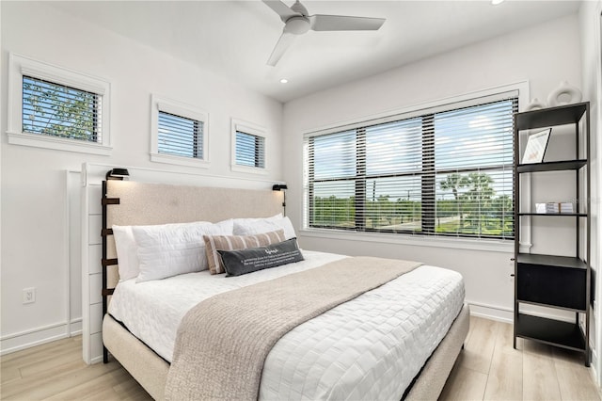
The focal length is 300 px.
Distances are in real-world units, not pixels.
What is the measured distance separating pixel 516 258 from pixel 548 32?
204cm

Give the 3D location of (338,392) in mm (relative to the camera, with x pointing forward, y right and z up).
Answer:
(927, 116, -599)

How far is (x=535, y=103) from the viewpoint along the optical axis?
2451mm

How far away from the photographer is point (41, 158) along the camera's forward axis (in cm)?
247

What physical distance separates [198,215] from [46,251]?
1.24 metres

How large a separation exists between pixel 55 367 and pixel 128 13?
2.85 meters

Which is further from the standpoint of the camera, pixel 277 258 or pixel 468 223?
pixel 468 223

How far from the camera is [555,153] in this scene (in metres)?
2.61

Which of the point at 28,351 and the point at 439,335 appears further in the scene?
the point at 28,351

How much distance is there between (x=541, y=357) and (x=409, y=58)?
3.00 meters

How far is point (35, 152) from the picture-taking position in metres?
2.44

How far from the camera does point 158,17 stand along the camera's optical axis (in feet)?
8.64

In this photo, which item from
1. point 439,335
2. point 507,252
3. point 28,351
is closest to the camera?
point 439,335

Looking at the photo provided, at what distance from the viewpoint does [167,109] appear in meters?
3.26

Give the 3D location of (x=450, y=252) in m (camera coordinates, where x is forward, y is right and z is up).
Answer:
(3.18, 1.59, -0.56)

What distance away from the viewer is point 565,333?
2.34 metres

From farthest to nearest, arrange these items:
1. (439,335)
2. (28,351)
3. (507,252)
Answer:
(507,252)
(28,351)
(439,335)

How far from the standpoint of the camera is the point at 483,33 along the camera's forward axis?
112 inches

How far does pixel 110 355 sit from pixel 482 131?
152 inches

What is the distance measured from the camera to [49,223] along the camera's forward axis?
8.22 ft

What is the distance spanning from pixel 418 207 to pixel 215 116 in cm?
269

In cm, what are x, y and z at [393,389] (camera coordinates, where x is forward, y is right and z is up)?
(114, 36, -72)
